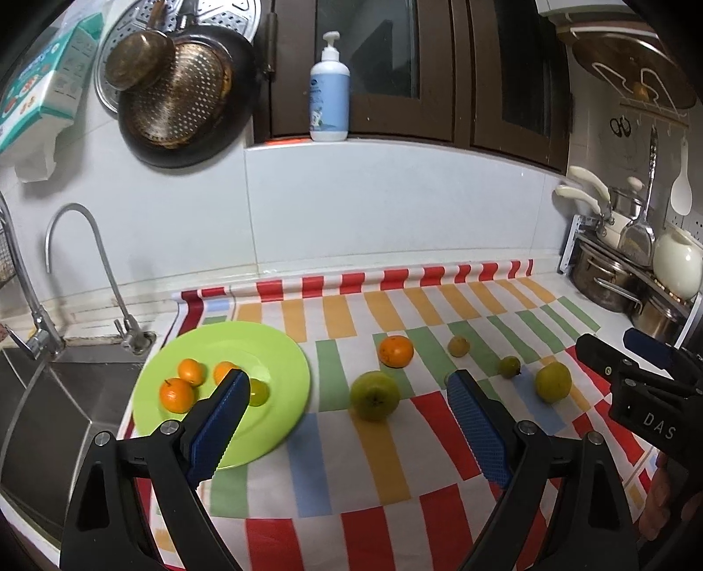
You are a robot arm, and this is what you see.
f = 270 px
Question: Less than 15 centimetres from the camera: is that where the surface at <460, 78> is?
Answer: No

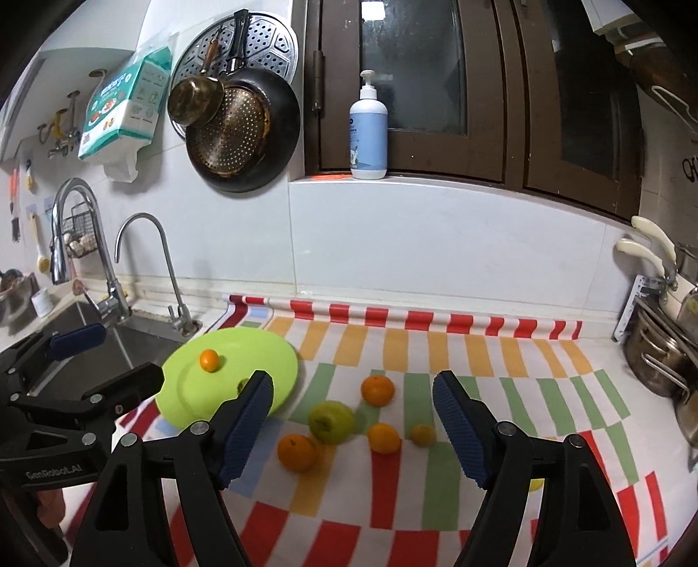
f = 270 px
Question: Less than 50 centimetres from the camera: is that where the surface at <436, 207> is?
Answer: Yes

